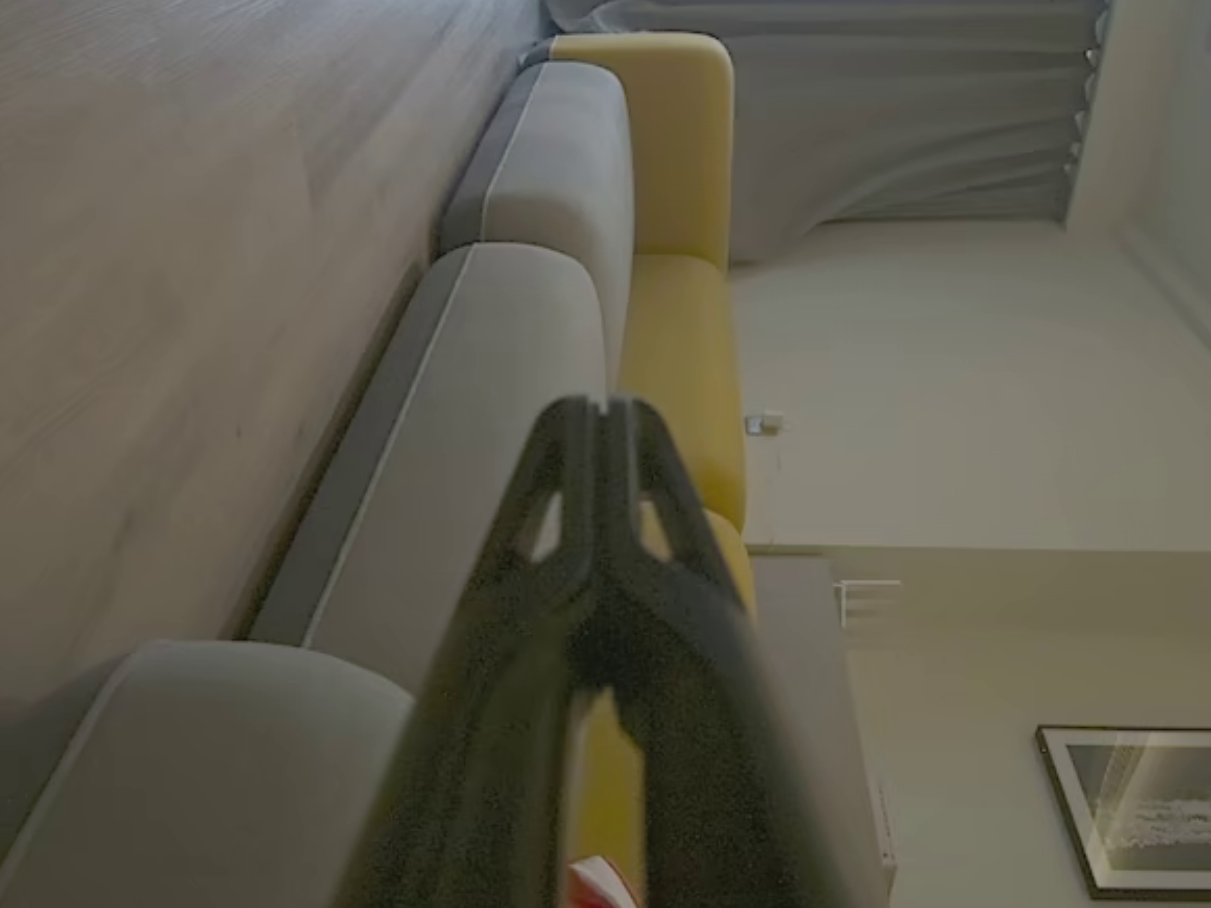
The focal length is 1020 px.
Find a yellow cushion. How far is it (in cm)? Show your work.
Pixel: (675, 67)
Edge pixels: (643, 34), (643, 251)
Span in pixels = 251 - 34 = 217 px
Physical span ~ 67.0 cm
Distance = focal length * physical span / span in pixels = 1020 * 67.0 / 217 = 314.9 cm
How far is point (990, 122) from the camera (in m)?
4.028
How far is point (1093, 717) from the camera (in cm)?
243.6
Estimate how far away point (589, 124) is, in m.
2.535
